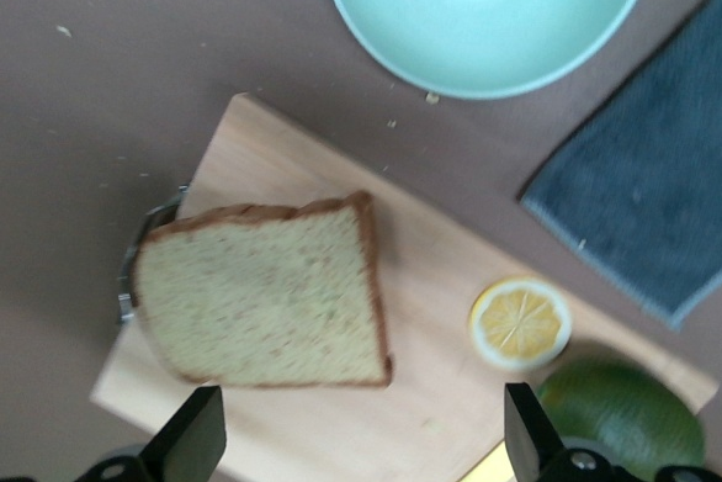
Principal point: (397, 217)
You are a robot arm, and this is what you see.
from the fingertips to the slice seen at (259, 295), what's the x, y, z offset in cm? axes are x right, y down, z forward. (-6.8, -1.5, 10.8)
